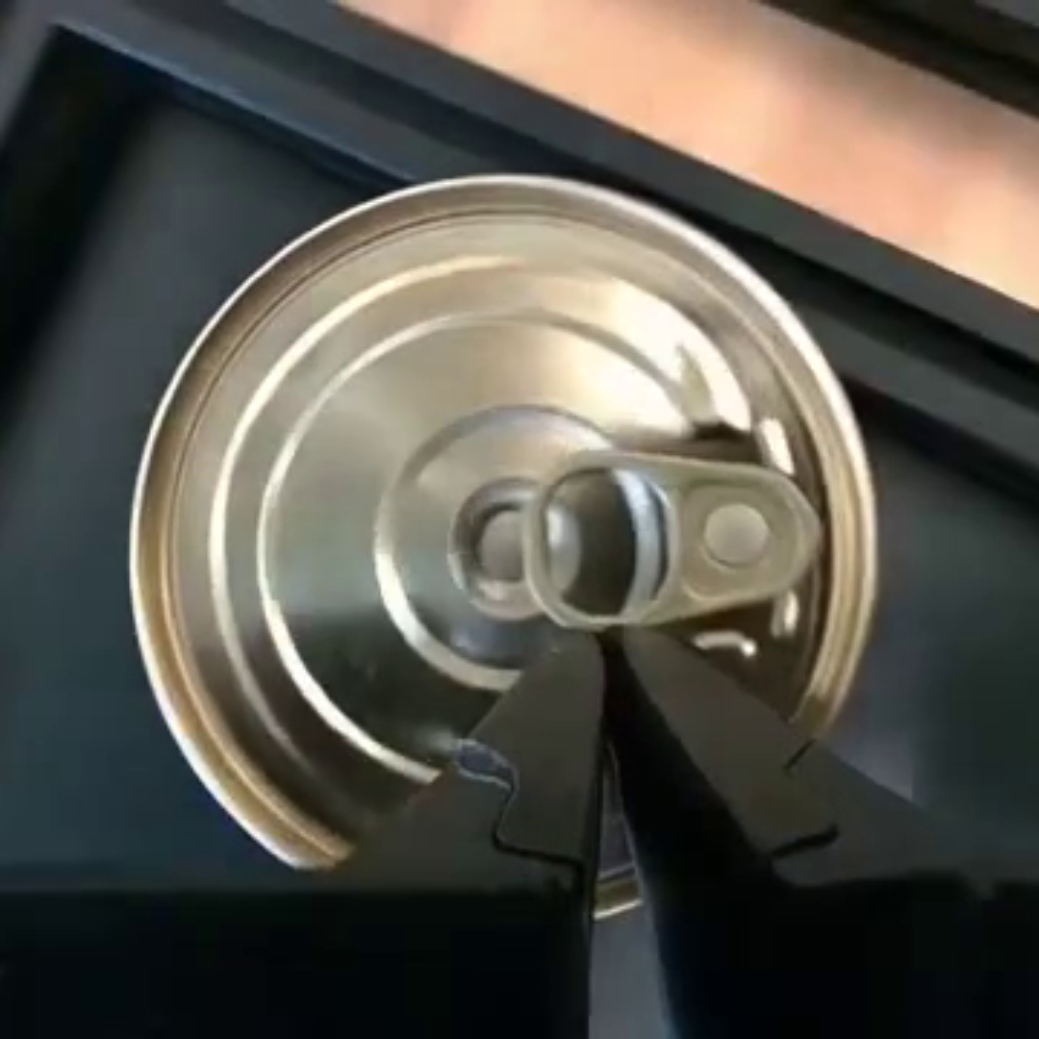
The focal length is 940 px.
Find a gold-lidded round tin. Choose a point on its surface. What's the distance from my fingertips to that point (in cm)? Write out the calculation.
Where the fingertips would meet: pixel (631, 681), depth ≈ 10.9 cm
Gold-lidded round tin: pixel (506, 327), depth ≈ 12.0 cm
Ahead = object depth - fingertip depth = 12.0 - 10.9 = 1.1 cm
Right of the fingertips ≈ -1.5 cm
Down from the fingertips ≈ -4.3 cm
Distance = √(ahead² + right² + down²) = √(1.1² + (-1.5)² + (-4.3)²) = 4.7 cm
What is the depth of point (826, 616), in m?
0.12
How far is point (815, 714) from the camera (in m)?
0.11
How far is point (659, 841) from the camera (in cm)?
8.5
